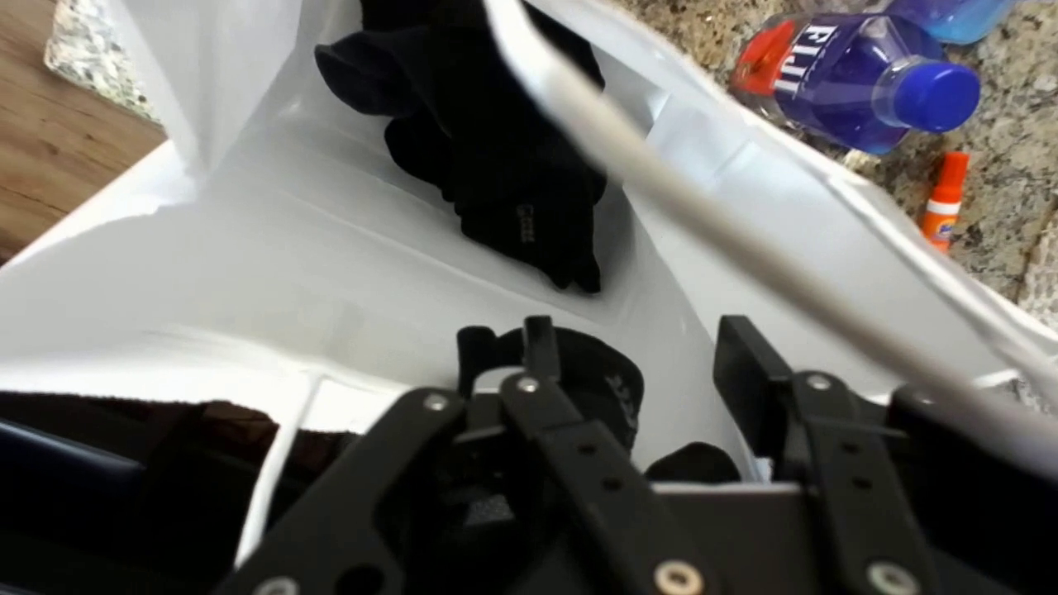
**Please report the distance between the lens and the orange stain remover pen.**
35.4 cm.

